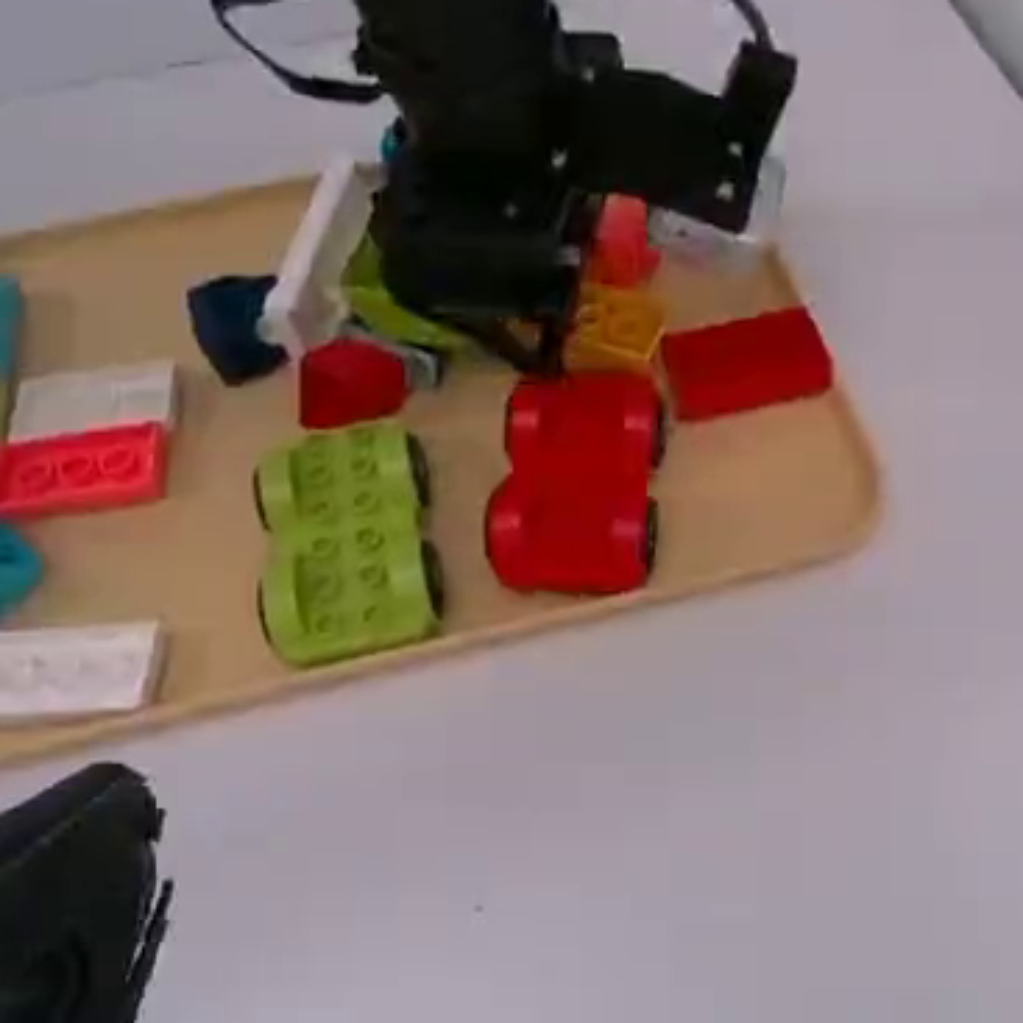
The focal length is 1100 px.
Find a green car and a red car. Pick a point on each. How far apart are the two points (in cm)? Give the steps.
Green car: pixel (349, 547), depth ≈ 39.9 cm
Red car: pixel (578, 522), depth ≈ 39.6 cm
Difference across the image ≈ 8.4 cm
Depth difference = 39.9 − 39.6 = 0.3 cm
Distance = √(difference across the image² + depth difference²) = √(8.4² + 0.3²) = 8.4 cm
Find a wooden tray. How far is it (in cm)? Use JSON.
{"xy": [740, 494], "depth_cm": 43.3}
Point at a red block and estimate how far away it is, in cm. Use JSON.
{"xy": [79, 469], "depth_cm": 43.3}
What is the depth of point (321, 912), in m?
0.34
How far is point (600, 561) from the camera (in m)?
0.39
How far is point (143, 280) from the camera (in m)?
0.51
